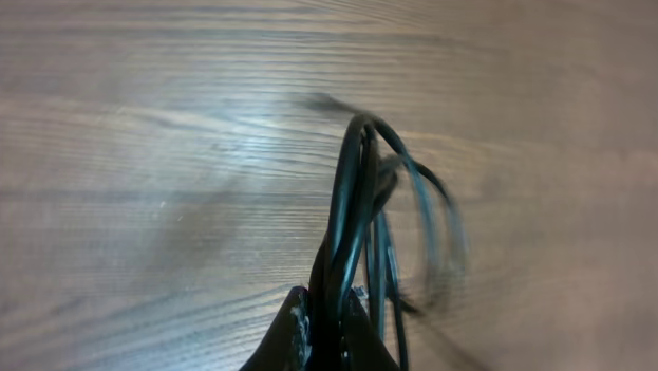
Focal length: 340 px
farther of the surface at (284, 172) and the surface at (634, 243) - The surface at (634, 243)
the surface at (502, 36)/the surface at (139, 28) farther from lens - The surface at (502, 36)
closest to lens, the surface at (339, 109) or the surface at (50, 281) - The surface at (50, 281)
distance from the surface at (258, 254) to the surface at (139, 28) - 9.1 inches
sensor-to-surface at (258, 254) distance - 13.2 inches
